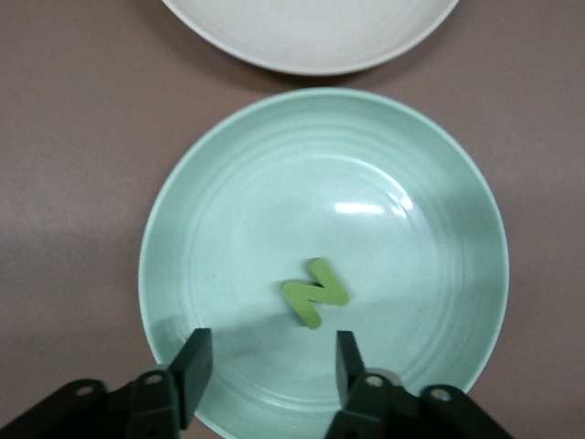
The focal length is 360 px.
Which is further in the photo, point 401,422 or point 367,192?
point 367,192

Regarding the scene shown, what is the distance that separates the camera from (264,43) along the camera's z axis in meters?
0.196

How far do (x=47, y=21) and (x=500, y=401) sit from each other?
0.352 metres

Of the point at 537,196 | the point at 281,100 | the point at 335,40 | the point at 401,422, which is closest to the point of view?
the point at 401,422

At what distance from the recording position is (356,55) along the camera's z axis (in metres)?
0.199

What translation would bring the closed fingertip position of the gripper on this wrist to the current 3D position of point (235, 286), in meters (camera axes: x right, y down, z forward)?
(-0.024, -0.026, 0.037)

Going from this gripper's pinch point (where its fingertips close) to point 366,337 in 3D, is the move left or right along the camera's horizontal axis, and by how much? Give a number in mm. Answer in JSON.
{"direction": "right", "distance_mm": 53}

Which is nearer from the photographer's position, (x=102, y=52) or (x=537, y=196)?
(x=102, y=52)

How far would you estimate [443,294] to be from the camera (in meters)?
0.215

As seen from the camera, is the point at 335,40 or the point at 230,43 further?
the point at 335,40

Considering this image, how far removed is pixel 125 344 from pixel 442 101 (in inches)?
9.36

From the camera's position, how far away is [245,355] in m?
0.199

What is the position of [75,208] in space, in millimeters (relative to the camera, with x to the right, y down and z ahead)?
(-122, -9, 194)

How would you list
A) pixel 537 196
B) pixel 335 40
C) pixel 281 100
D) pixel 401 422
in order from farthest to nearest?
1. pixel 537 196
2. pixel 335 40
3. pixel 281 100
4. pixel 401 422

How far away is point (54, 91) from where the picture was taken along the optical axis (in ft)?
0.629

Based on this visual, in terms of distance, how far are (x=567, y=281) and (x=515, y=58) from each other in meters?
0.149

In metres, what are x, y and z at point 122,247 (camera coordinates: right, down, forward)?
(-0.097, 0.013, 0.198)

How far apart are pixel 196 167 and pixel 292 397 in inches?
5.44

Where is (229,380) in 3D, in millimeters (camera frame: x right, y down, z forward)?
(-36, 86, 193)

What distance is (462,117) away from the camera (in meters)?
0.222

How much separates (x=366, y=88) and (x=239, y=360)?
17.6 cm

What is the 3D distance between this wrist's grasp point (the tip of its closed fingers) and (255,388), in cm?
4.6

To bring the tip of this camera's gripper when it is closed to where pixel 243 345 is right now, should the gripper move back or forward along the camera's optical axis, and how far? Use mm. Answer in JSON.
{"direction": "forward", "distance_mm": 36}

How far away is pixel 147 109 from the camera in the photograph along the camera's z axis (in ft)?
0.649

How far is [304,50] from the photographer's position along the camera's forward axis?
0.659 ft

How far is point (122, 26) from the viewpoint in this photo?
0.195m

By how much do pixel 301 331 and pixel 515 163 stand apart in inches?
6.83
